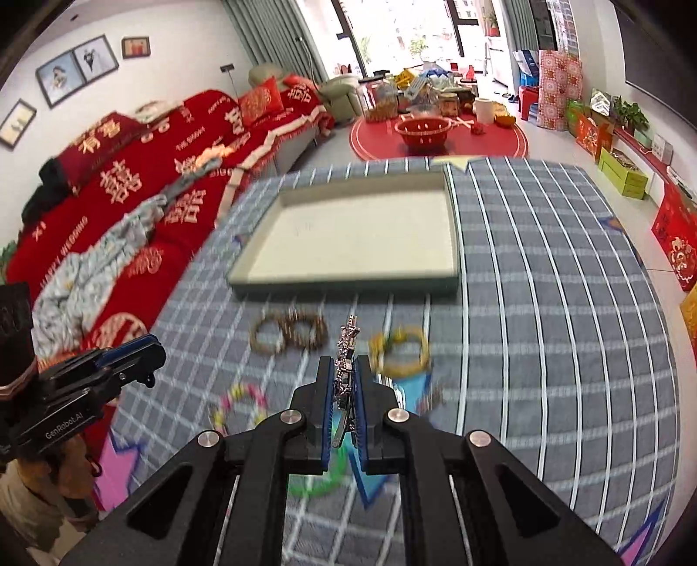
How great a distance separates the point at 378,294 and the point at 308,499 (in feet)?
0.716

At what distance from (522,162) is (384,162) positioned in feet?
0.903

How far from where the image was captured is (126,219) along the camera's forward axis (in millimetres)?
854

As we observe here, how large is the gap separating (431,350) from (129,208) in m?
1.560

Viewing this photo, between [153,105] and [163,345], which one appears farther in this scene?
[153,105]

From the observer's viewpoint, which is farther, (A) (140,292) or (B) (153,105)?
(B) (153,105)

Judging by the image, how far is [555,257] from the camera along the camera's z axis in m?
0.242

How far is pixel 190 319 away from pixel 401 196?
14.93 inches

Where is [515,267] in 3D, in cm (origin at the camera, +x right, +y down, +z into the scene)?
(19.5, -3.3, 25.4)

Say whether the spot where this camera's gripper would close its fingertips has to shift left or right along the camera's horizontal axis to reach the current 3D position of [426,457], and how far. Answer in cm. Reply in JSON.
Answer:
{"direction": "right", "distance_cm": 1.9}

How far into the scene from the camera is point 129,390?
322mm

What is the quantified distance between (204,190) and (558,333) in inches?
50.52

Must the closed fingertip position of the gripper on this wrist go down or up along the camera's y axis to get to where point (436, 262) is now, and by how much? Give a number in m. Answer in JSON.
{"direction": "up", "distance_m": 0.076}

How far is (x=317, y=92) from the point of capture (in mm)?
1815

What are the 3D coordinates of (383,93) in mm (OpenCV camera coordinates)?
(208, -1005, 1030)

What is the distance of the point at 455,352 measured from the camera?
0.226 m

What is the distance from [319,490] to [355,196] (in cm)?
40.6

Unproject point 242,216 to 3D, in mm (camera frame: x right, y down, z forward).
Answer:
(-203, -167, 509)

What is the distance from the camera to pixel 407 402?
0.213 m

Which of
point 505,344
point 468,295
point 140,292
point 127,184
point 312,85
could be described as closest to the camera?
point 505,344

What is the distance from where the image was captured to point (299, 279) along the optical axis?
0.293 m

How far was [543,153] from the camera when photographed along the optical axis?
49.12 inches

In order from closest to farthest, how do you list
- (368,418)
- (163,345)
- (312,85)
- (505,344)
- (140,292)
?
1. (368,418)
2. (505,344)
3. (163,345)
4. (140,292)
5. (312,85)

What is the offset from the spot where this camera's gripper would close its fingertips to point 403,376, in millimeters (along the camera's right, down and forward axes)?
(54, 34, 99)

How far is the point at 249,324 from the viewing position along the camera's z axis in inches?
12.72

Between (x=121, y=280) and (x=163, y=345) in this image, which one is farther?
(x=121, y=280)

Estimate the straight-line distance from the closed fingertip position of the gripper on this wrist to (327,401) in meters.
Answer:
0.047
